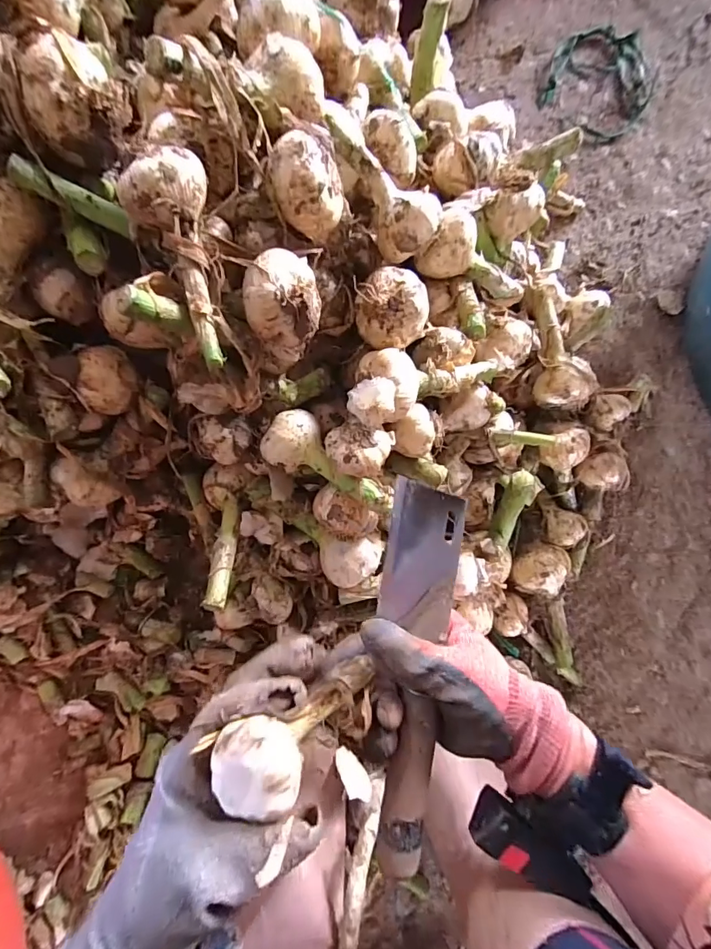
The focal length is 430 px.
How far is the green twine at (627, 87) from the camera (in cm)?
54.1
